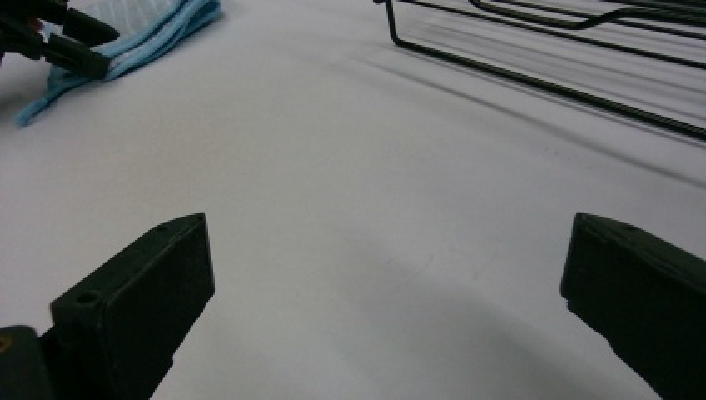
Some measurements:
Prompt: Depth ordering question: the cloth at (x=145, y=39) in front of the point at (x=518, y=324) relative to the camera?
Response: No

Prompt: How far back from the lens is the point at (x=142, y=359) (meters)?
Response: 0.064 m

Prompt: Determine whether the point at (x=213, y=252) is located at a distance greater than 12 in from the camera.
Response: No

